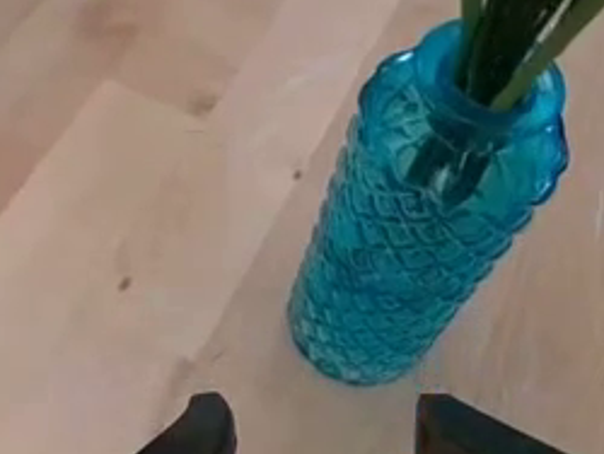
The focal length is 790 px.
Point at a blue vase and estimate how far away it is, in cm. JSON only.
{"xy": [453, 165], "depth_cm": 18.4}
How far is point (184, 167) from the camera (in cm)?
32.0
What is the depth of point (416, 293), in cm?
22.4
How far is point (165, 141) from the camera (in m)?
0.32
